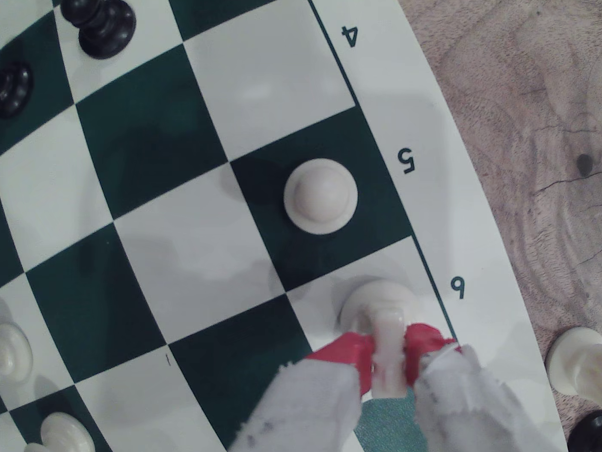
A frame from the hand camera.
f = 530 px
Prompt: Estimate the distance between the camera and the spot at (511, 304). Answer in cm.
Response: 13.8cm

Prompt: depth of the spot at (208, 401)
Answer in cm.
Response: 14.1cm

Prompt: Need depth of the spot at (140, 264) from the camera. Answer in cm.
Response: 13.9cm

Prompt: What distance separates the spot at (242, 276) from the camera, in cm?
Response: 13.9cm

